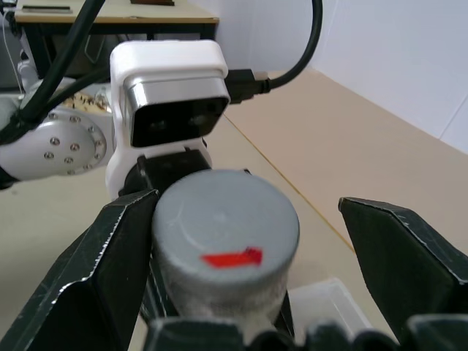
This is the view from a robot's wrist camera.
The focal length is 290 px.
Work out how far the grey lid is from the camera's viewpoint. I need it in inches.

Around 3.5 in

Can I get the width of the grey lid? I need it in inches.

Around 1.7 in

